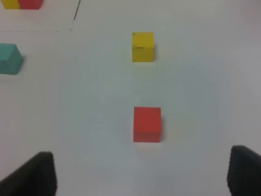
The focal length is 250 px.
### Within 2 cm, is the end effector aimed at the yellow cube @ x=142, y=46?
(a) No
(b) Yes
a

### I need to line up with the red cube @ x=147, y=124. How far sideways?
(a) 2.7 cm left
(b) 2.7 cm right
b

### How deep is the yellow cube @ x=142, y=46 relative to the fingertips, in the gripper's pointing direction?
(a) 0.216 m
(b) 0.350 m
b

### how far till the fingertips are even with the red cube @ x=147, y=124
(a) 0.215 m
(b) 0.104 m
a

